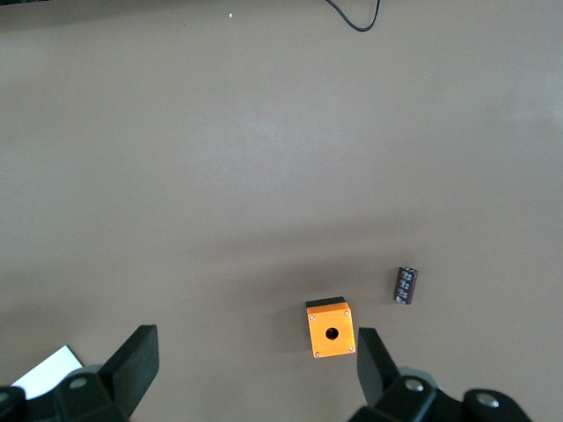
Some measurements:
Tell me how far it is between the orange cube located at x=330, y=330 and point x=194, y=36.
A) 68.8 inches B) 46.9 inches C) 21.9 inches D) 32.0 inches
C
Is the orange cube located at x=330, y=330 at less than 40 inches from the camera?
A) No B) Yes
B
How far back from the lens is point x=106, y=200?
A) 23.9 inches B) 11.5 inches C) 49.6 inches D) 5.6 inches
A
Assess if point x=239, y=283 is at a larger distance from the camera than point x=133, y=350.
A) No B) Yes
B
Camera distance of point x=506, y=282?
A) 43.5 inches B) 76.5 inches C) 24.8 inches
C
